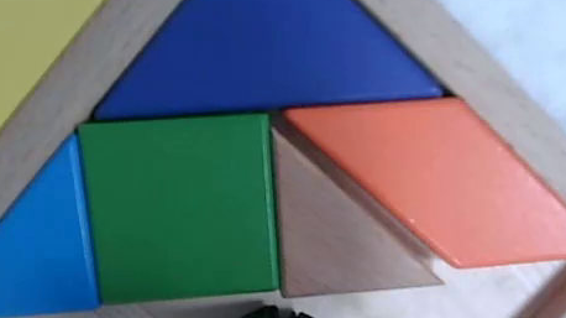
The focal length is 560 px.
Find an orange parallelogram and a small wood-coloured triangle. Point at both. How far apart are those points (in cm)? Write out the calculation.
Orange parallelogram: at (440, 183), depth: about 11.4 cm
Small wood-coloured triangle: at (335, 232), depth: about 11.3 cm
Difference across the image: about 2.4 cm
Depth difference = 11.4 - 11.3 = 0.1 cm
Distance = sqrt(difference across the image^2 + depth difference^2) = sqrt(2.4^2 + 0.1^2) = 2.4 cm
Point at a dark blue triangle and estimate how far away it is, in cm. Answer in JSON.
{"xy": [268, 35], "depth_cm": 10.5}
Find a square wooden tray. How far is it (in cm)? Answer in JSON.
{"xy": [539, 301], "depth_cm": 13.0}
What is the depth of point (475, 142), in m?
0.113
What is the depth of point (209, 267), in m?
0.112
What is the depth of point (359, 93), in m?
0.109
